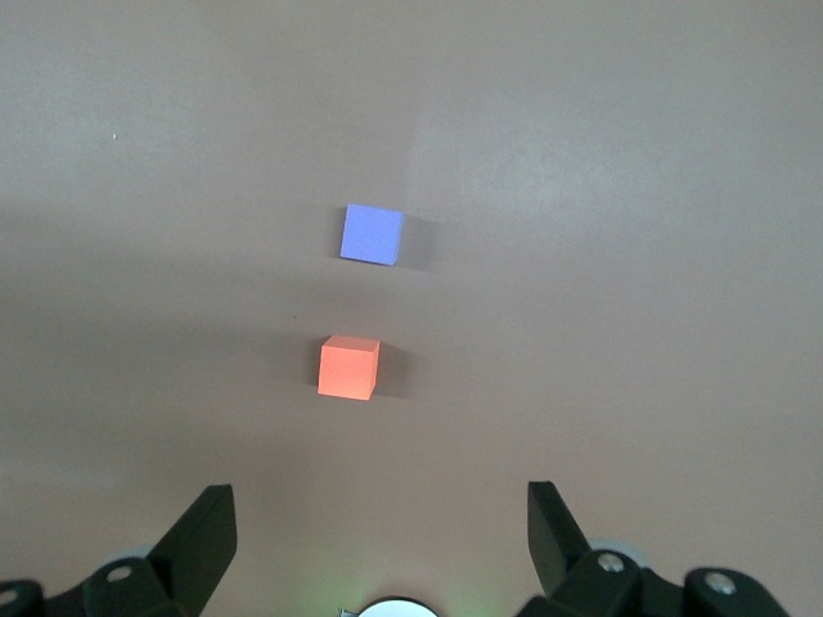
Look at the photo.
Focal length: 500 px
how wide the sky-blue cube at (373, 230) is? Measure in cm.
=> 6.6 centimeters
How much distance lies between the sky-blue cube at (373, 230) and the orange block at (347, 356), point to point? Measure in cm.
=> It comes to 15.1 centimeters.
